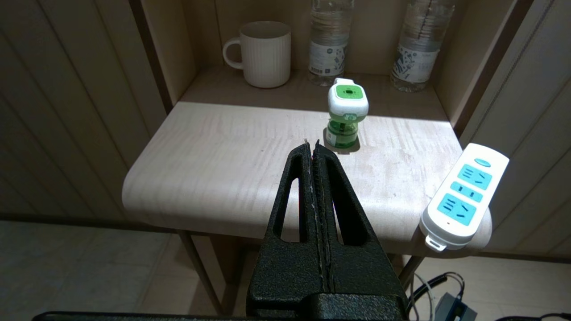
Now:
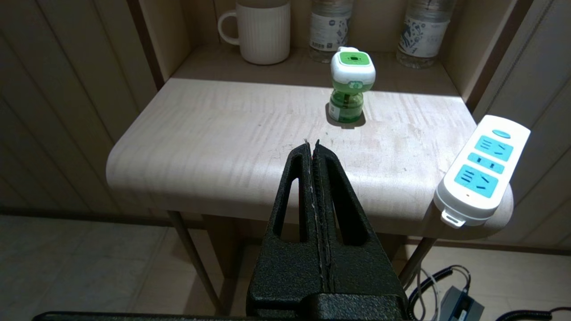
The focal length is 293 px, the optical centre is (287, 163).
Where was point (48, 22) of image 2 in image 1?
[62, 44]
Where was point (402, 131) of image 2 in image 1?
[393, 156]
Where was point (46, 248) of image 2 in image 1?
[53, 254]
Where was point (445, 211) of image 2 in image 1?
[429, 236]
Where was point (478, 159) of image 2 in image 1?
[459, 188]
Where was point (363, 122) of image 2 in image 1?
[357, 147]
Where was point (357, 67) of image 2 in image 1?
[351, 101]
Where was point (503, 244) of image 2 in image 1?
[497, 251]
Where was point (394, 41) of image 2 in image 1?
[388, 66]
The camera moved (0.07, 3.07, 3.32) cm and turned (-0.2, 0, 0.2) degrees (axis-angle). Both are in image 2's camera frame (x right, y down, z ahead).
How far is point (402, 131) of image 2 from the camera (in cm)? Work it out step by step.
Same point in image 1: (393, 156)
Lens distortion: small
Without the rotation = (393, 156) rotated by (0.2, 0, -0.2) degrees = (393, 155)
Shift in y = 155 − 131 = 24 px
Pixels from centre = 155 − 163 = -8 px
Depth = (focal length × move down − pixels from centre × move ahead) ÷ shift = (293 × 3.07 − (-8) × 3.32) ÷ 24 = (899.51 − (-26.56)) ÷ 24 = 926.07 ÷ 24 = 38.6 cm
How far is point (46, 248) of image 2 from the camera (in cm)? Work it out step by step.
Same point in image 1: (53, 254)
Lens distortion: small
Without the rotation = (53, 254) rotated by (0.2, 0, -0.2) degrees = (54, 254)
Shift in x = 54 − 46 = 8 px, too small to triangulate
Estimated depth ≈ 106.5 cm
